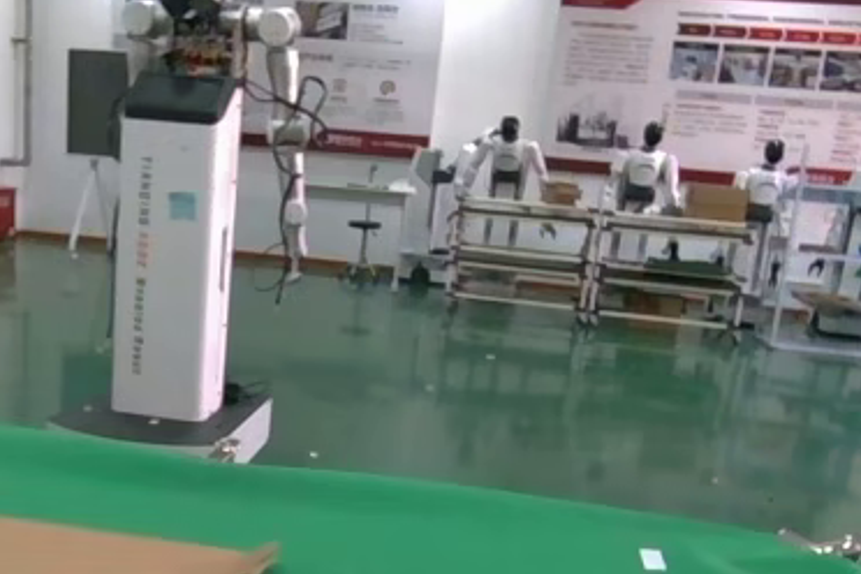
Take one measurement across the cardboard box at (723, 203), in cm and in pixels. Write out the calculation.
Real size ≈ 34.9 cm
Opposite edges: (686, 200), (746, 205)
Size in the image = sqrt((746 - 686)^2 + (205 - 200)^2) = 60 px
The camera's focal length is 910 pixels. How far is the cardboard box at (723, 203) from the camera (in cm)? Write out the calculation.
Distance from the camera = focal length * real size / size in the image = 910 * 34.9 / 60 = 529.3 cm
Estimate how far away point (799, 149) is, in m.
5.895
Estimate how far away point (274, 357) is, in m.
4.490
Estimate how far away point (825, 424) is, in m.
4.064
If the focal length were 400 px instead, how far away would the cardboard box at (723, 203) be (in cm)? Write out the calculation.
Distance from the camera = focal length * real size / size in the image = 400 * 34.9 / 60 = 232.7 cm
